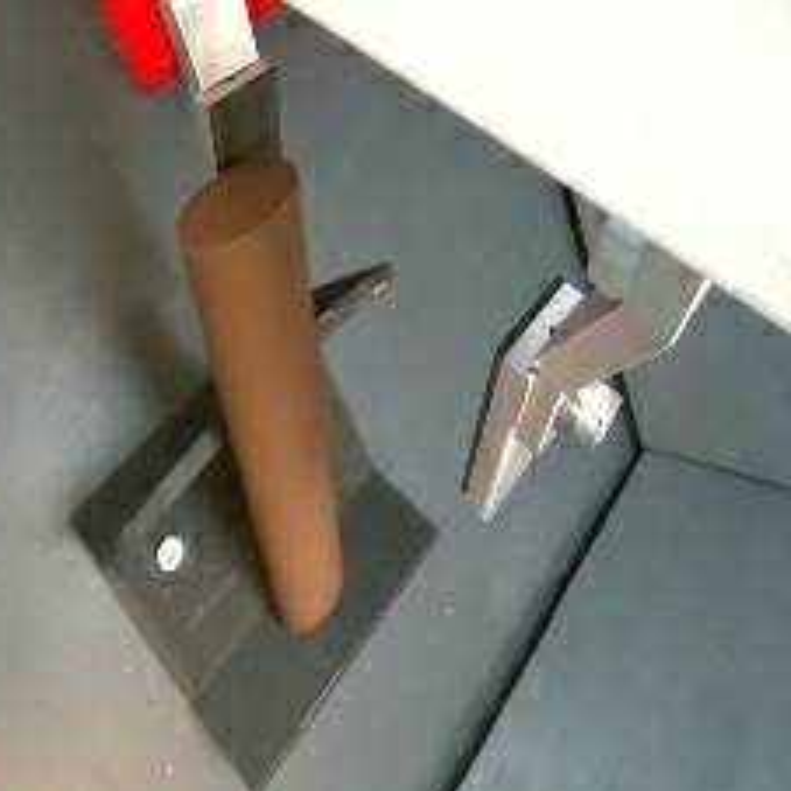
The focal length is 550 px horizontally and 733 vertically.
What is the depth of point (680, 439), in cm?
40.0
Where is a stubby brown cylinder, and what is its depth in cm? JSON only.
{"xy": [243, 236], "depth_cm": 12.4}
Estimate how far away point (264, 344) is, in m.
0.14
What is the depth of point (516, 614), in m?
0.35
